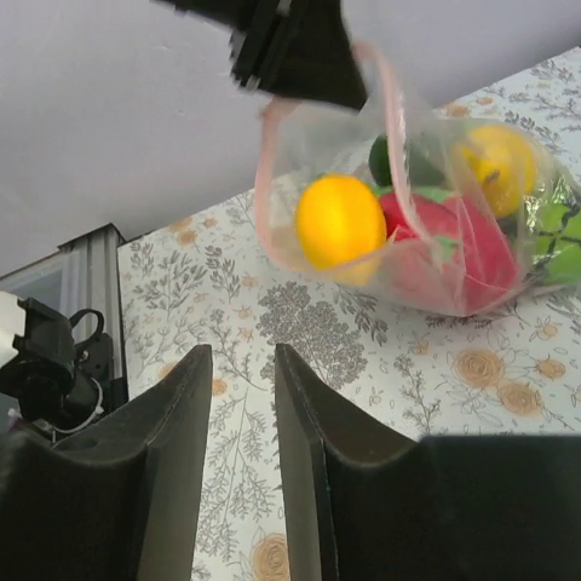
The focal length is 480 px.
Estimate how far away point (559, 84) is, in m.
0.609
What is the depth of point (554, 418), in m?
0.372
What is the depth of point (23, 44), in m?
0.532
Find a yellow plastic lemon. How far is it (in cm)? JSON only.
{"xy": [500, 156], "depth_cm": 37.8}
